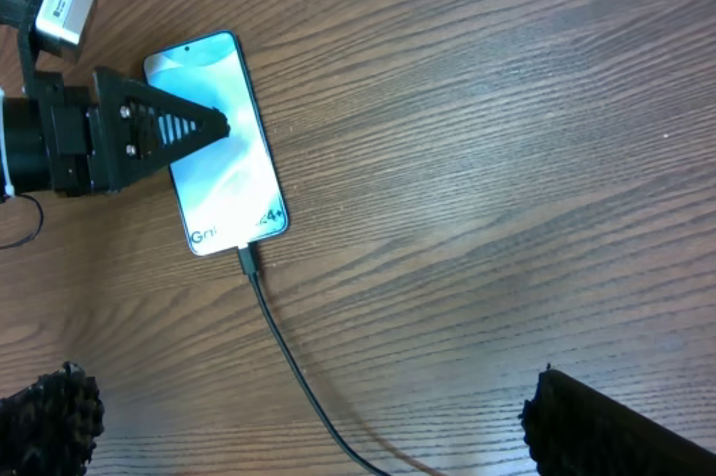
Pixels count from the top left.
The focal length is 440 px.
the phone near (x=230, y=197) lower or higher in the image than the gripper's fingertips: Higher.
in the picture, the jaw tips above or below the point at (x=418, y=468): Above.
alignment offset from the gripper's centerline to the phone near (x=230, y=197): Left: 71 mm, down: 48 mm.
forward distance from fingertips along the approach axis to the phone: 247 mm.
